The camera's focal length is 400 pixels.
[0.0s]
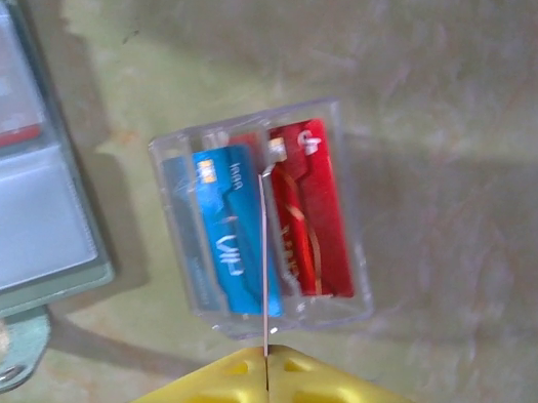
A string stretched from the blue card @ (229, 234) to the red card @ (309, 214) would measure 1.6 inches.
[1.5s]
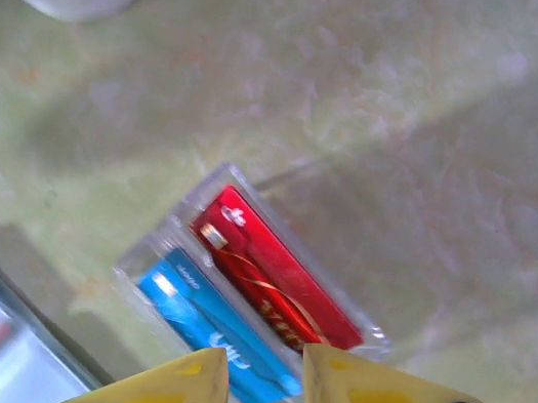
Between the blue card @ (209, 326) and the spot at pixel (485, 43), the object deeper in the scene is the spot at pixel (485, 43).
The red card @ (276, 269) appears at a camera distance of 6.6 inches.
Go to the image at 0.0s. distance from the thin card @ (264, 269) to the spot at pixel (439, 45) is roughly 7.0 inches
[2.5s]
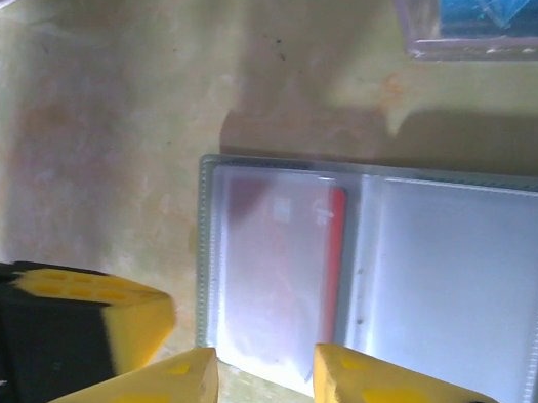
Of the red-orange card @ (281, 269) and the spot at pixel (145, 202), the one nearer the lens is the red-orange card @ (281, 269).
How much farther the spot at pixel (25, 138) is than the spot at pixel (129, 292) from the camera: 5.0 inches.
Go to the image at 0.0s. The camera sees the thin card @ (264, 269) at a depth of 7.3 inches.
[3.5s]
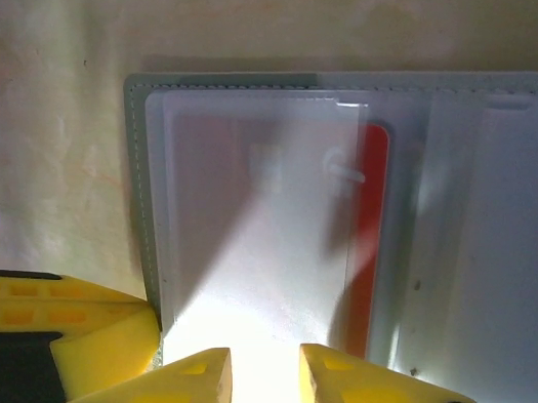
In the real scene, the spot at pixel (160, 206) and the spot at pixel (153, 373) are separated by 2.0 inches, point to point.
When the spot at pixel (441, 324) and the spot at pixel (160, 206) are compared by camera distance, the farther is the spot at pixel (160, 206).
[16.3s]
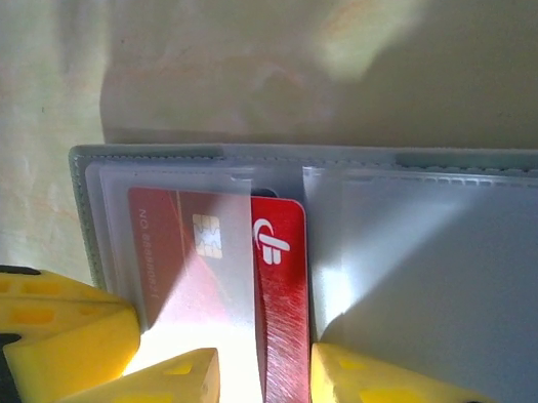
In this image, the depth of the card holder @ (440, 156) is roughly 2.9 inches.
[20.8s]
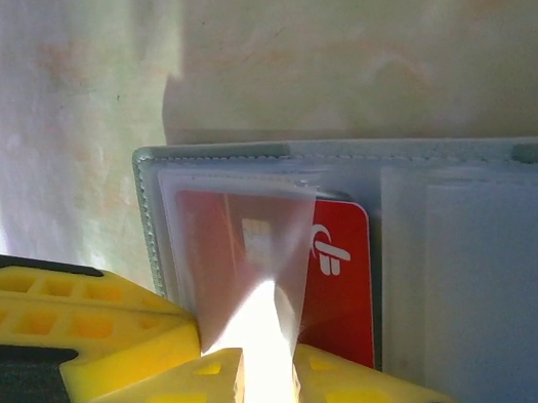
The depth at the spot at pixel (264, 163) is 3.6 inches.
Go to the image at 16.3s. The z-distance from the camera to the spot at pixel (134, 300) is 4.8 inches.
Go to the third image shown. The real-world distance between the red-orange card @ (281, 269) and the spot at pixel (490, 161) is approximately 3.5 inches.
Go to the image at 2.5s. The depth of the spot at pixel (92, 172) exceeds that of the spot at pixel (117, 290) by 3.4 inches.
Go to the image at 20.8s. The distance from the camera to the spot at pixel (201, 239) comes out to 4.1 inches.
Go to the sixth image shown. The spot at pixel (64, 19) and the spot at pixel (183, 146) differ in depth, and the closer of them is the spot at pixel (183, 146).
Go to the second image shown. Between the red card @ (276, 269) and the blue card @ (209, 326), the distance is 1.8 inches.
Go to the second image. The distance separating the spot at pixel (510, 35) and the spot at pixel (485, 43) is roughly 0.7 inches.
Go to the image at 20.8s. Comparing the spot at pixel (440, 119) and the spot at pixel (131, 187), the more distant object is the spot at pixel (131, 187).
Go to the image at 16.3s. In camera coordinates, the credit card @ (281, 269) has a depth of 3.5 inches.
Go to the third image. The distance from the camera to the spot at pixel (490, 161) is 5.3 inches.
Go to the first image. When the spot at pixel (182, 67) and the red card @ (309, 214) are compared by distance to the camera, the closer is the red card @ (309, 214).
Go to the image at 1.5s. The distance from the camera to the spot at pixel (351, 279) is 9.0 inches.
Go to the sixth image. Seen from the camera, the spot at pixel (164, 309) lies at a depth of 4.5 inches.
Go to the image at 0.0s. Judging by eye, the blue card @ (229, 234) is 7.8 inches from the camera.
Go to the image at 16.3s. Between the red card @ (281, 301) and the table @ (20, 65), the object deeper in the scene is the table.
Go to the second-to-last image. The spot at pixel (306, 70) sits 3.4 inches from the camera.
